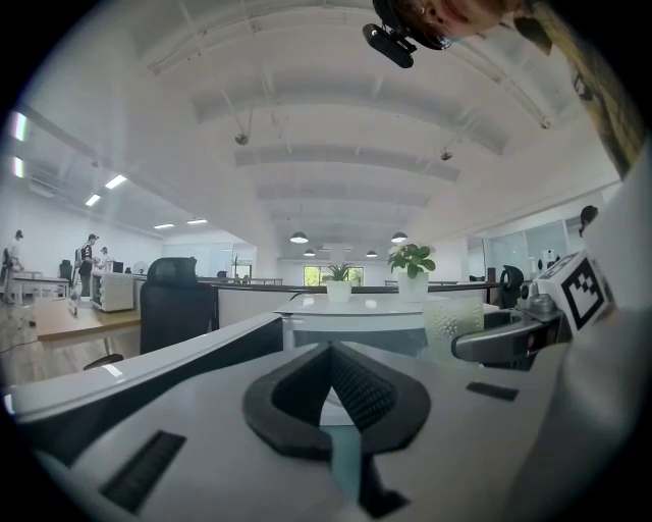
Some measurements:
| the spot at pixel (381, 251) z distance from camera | 258.1 in |
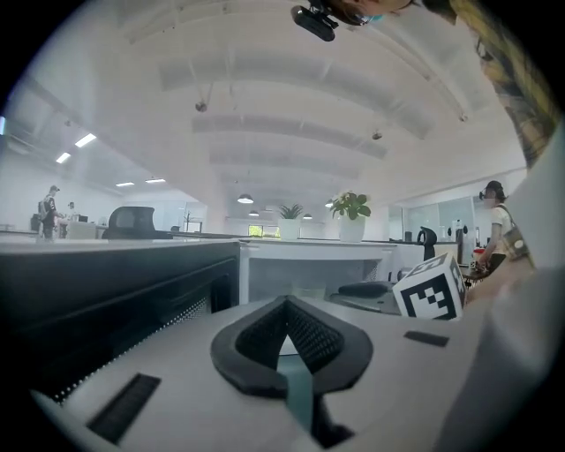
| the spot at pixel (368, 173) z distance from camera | 164.4 in |
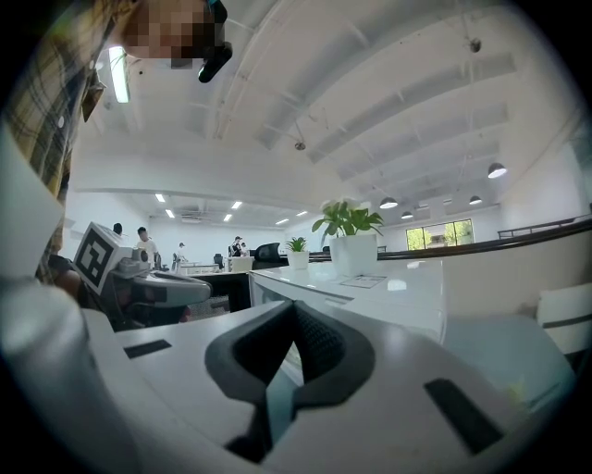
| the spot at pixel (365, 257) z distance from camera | 8.4 in |
